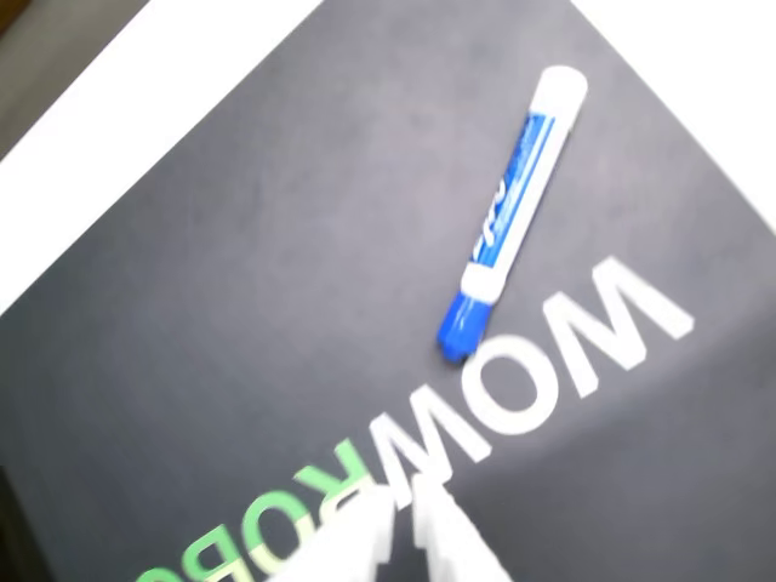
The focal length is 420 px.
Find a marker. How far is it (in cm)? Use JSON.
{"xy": [509, 217], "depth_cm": 16.5}
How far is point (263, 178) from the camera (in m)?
0.21
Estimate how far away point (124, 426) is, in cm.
23.0
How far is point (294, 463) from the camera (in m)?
0.21
